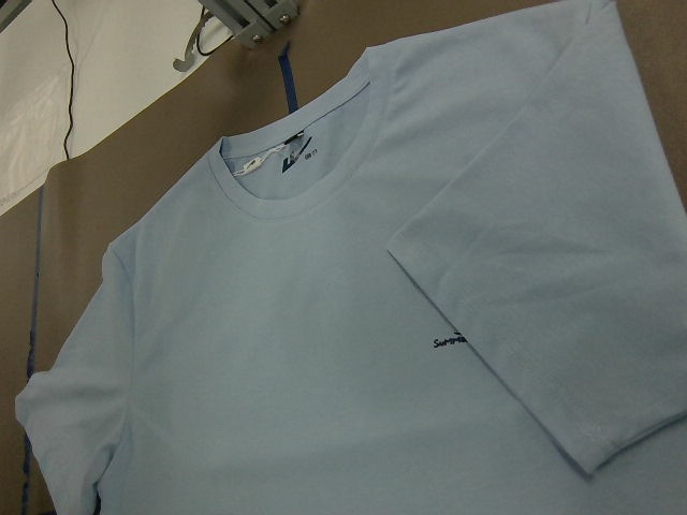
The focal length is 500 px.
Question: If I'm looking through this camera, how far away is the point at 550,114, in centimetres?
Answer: 31cm.

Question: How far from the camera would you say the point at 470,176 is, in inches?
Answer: 13in.

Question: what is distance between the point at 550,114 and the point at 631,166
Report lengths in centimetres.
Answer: 6cm.

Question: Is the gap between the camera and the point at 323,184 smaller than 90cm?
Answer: Yes.

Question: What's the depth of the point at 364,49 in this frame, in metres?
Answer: 0.41m.

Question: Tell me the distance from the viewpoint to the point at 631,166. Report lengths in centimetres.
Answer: 28cm.

